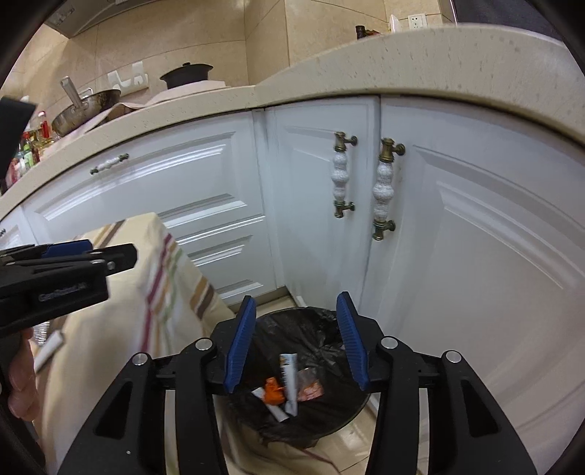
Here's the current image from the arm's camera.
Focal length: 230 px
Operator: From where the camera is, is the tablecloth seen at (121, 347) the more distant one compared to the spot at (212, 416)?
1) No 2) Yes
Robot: 2
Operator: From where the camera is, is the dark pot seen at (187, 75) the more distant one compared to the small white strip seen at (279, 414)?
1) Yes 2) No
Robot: 1
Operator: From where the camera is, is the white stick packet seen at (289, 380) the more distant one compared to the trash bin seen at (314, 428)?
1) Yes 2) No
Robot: 1
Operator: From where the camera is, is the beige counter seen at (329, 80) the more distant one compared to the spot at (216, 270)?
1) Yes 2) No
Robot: 2
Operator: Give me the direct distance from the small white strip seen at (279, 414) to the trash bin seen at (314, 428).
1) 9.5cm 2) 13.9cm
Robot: 1
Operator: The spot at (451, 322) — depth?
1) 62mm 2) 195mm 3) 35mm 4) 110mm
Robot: 2
